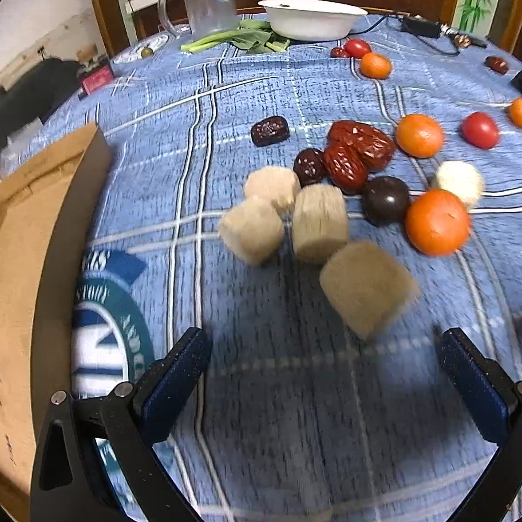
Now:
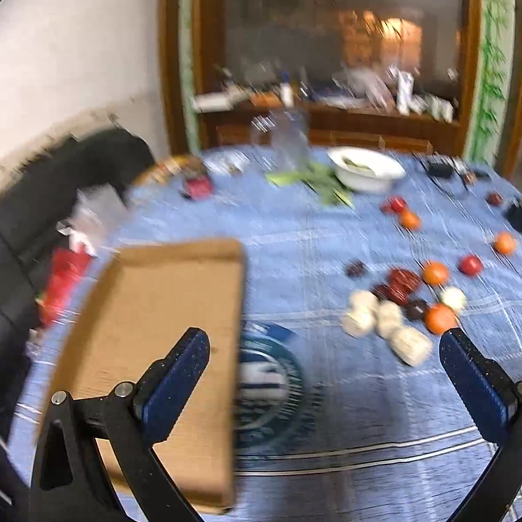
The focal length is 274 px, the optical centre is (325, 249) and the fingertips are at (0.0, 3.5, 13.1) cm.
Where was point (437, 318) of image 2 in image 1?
[428, 218]
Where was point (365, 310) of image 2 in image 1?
[270, 203]
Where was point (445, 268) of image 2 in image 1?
[437, 127]
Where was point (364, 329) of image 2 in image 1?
[263, 244]
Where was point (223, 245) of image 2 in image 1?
[79, 136]
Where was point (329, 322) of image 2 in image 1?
[204, 232]
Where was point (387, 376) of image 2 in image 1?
[312, 359]
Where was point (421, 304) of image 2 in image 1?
[394, 187]
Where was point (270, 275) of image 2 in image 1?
[138, 166]
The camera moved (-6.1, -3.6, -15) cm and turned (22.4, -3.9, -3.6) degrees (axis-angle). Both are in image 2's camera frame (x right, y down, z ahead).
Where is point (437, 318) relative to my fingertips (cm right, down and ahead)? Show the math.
In image 1: (428, 218)
Lens distortion: too large to triangulate
Estimated depth ≈ 26.0 cm
Right of the camera ≈ 11.6 cm
Down from the camera ≈ 7.1 cm
From the fingertips = (right, down, depth) − fingertips = (11.6, 7.1, 26.0) − (0.0, 3.5, 13.1) = (11.6, 3.6, 12.9) cm
Between the fingers? no
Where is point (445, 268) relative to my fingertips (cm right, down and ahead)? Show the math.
In image 1: (437, 127)
Lens distortion: too large to triangulate
Estimated depth ≈ 32.6 cm
Right of the camera ≈ 15.4 cm
Down from the camera ≈ 2.4 cm
From the fingertips = (right, down, depth) − fingertips = (15.4, 2.4, 32.6) − (0.0, 3.5, 13.1) = (15.4, -1.1, 19.5) cm
Between the fingers? no
